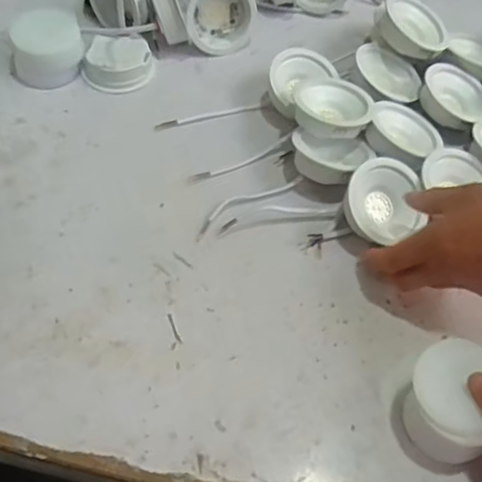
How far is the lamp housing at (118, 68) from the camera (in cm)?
59.3
